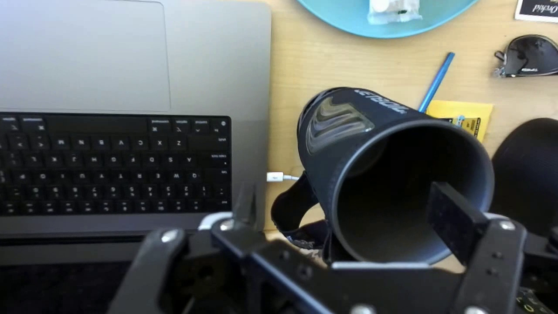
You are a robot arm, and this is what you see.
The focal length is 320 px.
Question: Give me the depth of pixel (202,58). Give it in inches. Leave out the unit.
Answer: 11.9

Question: Is it more than 30 inches from the camera to pixel (9,70)?
Answer: no

Question: From the camera, how far is pixel (477,65)? Give it in inches. Leave out the unit.
Answer: 13.7

Question: Pixel (498,237) or pixel (8,35), farther from camera?
Answer: pixel (8,35)

Question: How far away does pixel (409,66) sit from the point where this was shot? Give it in inches. Leave out the unit.
Answer: 13.4

Question: need distance pixel (202,58) to pixel (498,237)
Give it in inches. Leave out the unit.
Answer: 10.8

